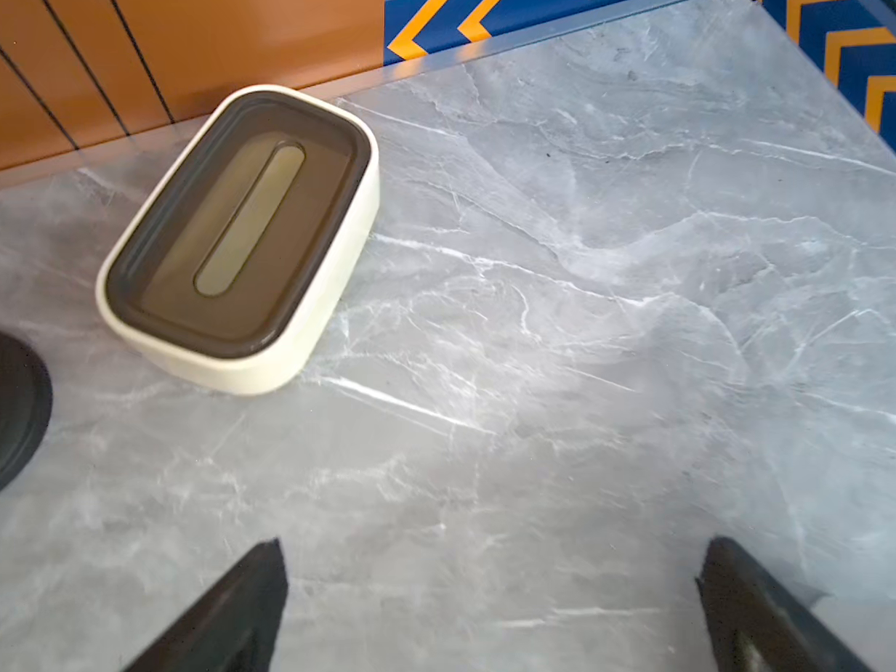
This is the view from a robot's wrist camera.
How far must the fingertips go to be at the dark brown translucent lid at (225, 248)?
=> 28.7 centimetres
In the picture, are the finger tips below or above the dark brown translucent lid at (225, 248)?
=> below
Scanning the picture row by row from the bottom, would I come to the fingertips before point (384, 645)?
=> no
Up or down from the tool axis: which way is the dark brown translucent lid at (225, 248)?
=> down
